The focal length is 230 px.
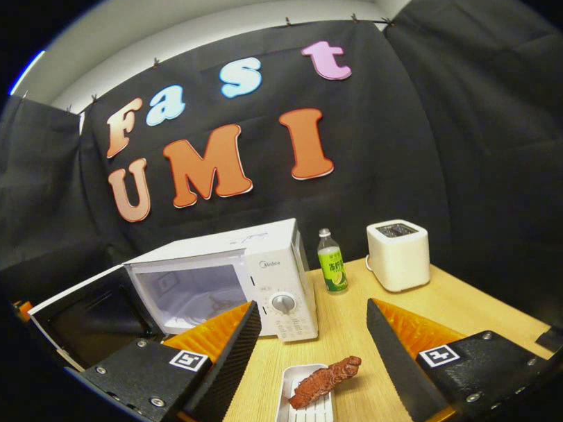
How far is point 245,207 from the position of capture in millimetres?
849

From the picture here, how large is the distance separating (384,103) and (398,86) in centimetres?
13.8

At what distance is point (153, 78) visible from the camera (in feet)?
2.693

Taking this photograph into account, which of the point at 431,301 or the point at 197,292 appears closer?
the point at 431,301

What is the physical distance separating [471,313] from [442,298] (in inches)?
3.62

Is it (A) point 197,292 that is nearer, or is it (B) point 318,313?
(B) point 318,313

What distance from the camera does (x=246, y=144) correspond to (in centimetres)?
82.2

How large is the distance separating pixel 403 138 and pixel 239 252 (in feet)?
2.587

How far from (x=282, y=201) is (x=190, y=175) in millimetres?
403

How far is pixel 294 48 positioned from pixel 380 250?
1010 mm

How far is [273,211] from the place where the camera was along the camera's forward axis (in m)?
0.839

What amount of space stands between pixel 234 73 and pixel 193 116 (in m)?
0.284

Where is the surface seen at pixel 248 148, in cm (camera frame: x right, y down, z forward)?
(-13.0, -27.0, 82.3)

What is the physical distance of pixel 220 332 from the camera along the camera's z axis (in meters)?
0.106

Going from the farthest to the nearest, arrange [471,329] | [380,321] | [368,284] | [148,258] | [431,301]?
[368,284] → [148,258] → [431,301] → [471,329] → [380,321]

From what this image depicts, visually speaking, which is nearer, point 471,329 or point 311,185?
point 471,329

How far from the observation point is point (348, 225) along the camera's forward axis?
0.815 meters

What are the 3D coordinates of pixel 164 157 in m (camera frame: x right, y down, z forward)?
(-0.526, -0.257, 0.860)

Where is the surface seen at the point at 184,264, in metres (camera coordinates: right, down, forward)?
(-0.198, 0.120, 0.406)

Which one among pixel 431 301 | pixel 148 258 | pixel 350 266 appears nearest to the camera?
pixel 431 301

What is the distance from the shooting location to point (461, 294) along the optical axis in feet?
1.093

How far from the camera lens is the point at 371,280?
0.569 m

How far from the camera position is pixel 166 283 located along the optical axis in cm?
57.0
